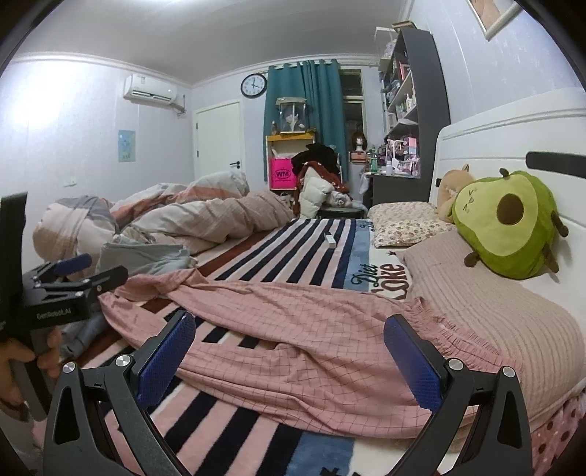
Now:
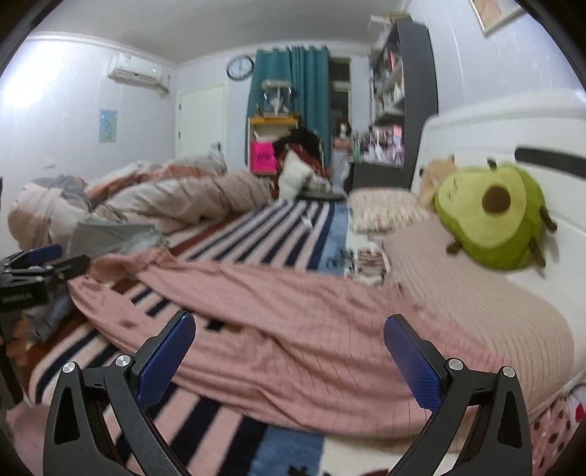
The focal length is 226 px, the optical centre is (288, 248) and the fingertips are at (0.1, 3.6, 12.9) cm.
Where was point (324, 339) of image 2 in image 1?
[352, 352]
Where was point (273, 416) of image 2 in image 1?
[307, 423]
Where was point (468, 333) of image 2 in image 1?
[485, 339]
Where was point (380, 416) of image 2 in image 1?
[405, 418]
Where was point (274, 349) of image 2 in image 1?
[306, 362]
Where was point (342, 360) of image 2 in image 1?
[370, 370]
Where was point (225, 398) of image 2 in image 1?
[262, 408]
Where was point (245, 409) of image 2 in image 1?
[281, 418]
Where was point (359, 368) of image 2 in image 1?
[385, 376]
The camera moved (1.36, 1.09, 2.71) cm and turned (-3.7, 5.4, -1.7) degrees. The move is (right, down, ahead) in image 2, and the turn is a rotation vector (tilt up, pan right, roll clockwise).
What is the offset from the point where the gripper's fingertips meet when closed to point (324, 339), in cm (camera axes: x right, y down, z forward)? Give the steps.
In image 1: (352, 352)
Lens distortion: too large to triangulate
Estimated depth ≈ 31.0 cm
Right of the camera ≈ 5.3 cm
Down from the camera ≈ 13.4 cm
From the fingertips = (right, down, depth) − fingertips = (5.3, 13.4, 31.0) − (0.1, 3.6, 12.9) = (5.2, 9.8, 18.1) cm
If I closed now, would that point be between the fingertips? no
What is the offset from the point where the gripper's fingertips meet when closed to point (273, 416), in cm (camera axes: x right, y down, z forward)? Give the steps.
In image 1: (307, 423)
Lens distortion: too large to triangulate
Estimated depth ≈ 20.5 cm
Right of the camera ≈ -1.7 cm
Down from the camera ≈ 19.2 cm
From the fingertips = (right, down, depth) − fingertips = (-1.7, 19.2, 20.5) − (0.1, 3.6, 12.9) = (-1.8, 15.6, 7.6) cm
If I closed now, would that point be between the fingertips? no
